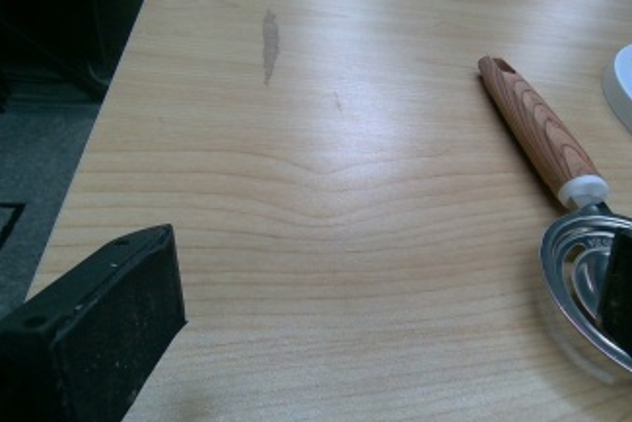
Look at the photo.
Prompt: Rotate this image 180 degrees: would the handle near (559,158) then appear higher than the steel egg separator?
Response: no

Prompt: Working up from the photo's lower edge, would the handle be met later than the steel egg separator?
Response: yes

